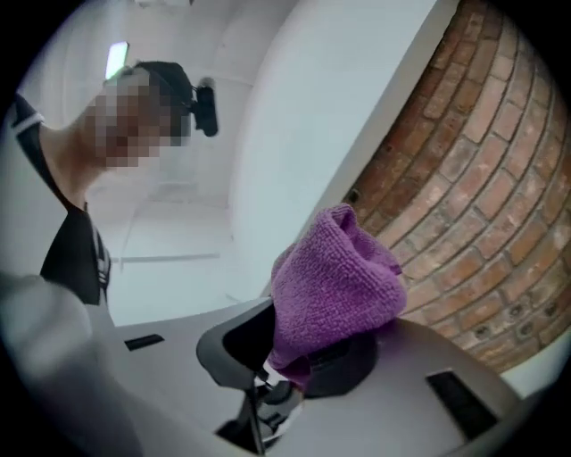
1. Given the purple cloth @ (335, 287) and pixel (171, 184), return the one farther from the camera.
pixel (171, 184)
2. Given pixel (215, 219) and pixel (288, 198), return the one farther from the camera.
pixel (215, 219)
3. Given pixel (171, 295) and pixel (185, 195), return the one farther from the camera.
pixel (185, 195)
